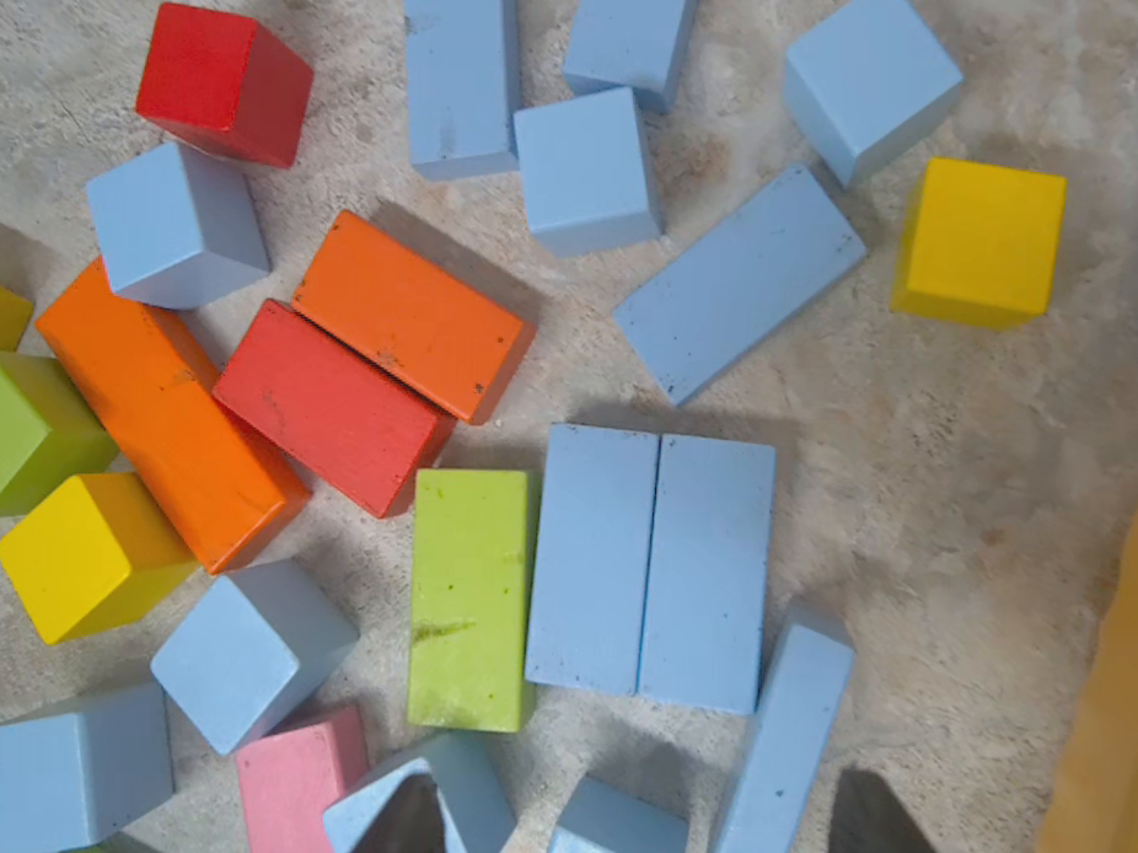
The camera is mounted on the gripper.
> A horizontal line sweeps up the photo from the bottom edge. Which of the blue brick at (635,12) or the green brick at (471,546) does it touch first?
the green brick
> If a level laser beam moves upward across the image from its bottom, which of the blue brick at (635,12) or the green brick at (471,546) does it cross first?
the green brick
